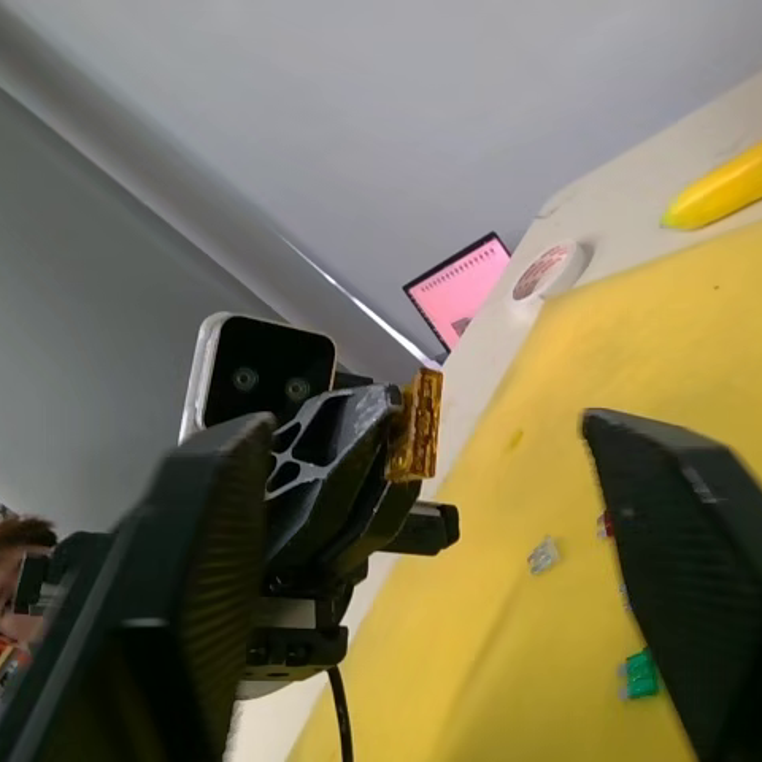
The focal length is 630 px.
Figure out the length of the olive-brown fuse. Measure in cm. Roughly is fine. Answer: 2 cm.
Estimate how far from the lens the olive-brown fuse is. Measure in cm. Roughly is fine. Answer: 11 cm.
